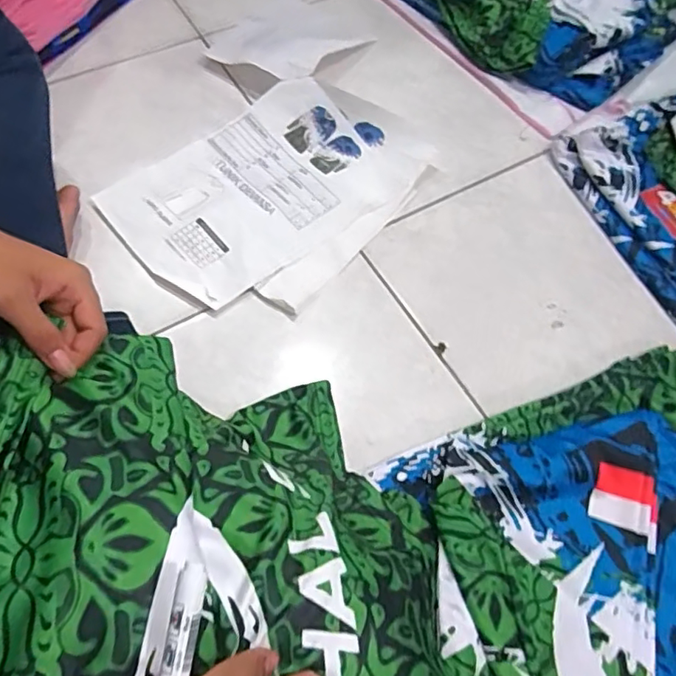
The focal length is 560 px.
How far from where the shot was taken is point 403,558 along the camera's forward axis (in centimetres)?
40.5

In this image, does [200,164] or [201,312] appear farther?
[200,164]

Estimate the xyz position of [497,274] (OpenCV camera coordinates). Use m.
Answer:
(0.179, -0.074, 0.638)

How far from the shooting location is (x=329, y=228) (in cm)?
63.3

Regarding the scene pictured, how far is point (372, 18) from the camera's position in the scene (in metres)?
0.804

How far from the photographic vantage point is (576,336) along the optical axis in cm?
60.0

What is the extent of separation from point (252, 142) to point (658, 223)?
1.579 feet

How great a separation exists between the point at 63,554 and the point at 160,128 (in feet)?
1.758

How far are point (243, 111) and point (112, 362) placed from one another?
0.411 meters

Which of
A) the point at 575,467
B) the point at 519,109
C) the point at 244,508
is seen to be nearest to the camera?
the point at 244,508

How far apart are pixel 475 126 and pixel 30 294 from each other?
0.571 metres

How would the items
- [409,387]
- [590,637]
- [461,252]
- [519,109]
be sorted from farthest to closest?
[519,109] → [461,252] → [409,387] → [590,637]

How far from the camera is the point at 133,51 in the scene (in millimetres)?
752

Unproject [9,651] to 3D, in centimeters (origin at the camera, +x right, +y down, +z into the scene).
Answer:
(-17.1, 16.2, 29.4)

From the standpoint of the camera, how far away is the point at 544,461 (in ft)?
1.671

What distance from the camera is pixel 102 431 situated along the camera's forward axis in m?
0.377

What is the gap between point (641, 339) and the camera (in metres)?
0.594

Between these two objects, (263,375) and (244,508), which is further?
(263,375)

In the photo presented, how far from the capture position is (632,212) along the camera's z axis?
65.0 centimetres

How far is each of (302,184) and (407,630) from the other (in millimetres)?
475

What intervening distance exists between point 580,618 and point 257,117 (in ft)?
2.041

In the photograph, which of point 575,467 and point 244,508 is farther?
point 575,467

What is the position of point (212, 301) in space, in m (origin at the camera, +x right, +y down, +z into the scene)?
(-0.130, -0.040, 0.574)
